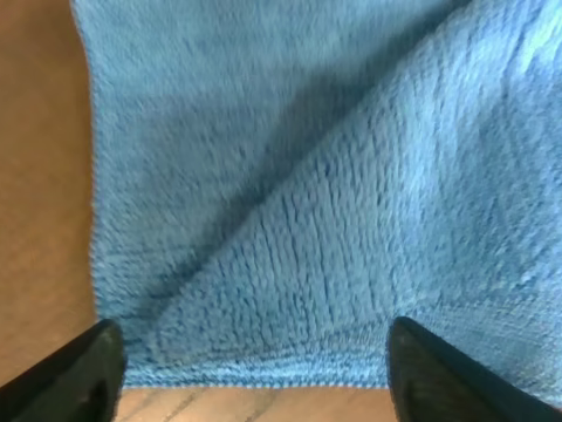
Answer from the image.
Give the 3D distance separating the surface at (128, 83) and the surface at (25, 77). Around 3.7 centimeters, point to point.
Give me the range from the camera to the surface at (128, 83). Estimated at 12.6 centimeters.
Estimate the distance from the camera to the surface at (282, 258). 11.9 centimeters, roughly.
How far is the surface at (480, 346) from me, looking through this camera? Close to 11.8 centimeters.
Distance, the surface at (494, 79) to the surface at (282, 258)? Straight line: 8.2 centimeters.
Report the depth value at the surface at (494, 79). 11.6 centimeters, roughly.
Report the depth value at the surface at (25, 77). Maybe 12.5 centimeters.
